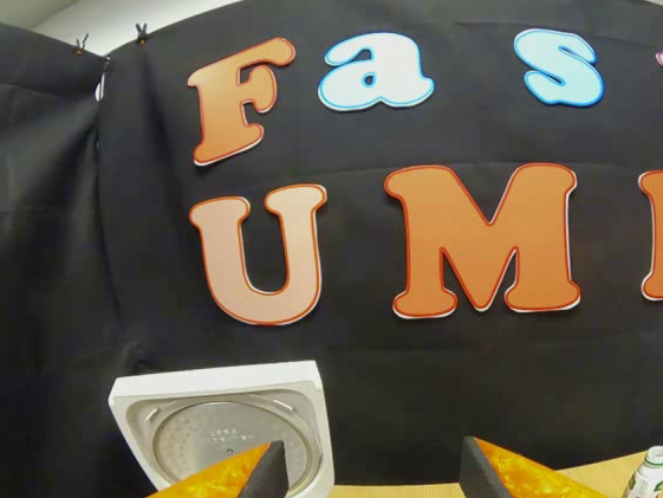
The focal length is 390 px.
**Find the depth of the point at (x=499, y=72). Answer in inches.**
25.0

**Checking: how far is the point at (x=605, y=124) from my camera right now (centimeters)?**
57.1

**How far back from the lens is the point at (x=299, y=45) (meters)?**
0.770

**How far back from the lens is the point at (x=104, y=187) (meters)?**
0.899

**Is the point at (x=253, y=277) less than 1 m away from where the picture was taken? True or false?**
true

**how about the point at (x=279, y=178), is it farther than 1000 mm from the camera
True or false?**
false

